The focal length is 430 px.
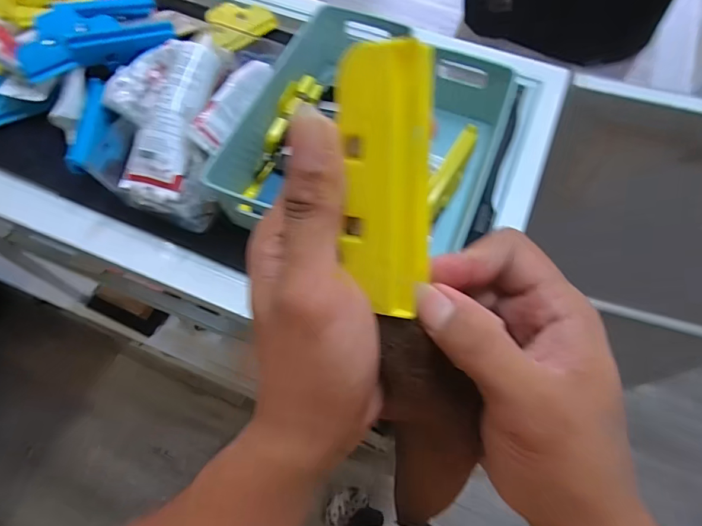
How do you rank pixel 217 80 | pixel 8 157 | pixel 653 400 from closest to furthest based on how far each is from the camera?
pixel 217 80 → pixel 8 157 → pixel 653 400

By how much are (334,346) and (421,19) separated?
2.015 metres

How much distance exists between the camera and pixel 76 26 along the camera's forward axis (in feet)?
1.397

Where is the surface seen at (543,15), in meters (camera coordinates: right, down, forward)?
(0.358, -0.457, 0.788)

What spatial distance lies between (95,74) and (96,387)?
54.28 inches

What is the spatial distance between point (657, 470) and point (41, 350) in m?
1.940

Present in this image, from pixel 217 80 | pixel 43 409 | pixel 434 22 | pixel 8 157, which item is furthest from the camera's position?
pixel 434 22

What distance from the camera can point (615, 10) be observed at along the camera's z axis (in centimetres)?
76.4

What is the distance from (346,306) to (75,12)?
17.66 inches

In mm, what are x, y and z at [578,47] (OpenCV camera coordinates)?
(432, -409, 806)

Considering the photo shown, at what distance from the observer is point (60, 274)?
107.6 centimetres

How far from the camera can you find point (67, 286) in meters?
1.116

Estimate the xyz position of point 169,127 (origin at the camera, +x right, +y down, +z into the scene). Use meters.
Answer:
(-0.154, -0.116, 0.378)

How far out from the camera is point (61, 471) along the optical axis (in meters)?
1.448

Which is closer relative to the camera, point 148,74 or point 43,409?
point 148,74

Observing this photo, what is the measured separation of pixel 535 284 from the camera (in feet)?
0.583

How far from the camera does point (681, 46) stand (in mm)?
1535

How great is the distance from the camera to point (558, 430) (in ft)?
0.485

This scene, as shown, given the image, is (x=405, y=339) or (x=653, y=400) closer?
(x=405, y=339)

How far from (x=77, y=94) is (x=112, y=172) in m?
0.097

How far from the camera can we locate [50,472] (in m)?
1.434

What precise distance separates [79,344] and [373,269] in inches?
62.04

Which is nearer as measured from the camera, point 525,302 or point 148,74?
point 525,302
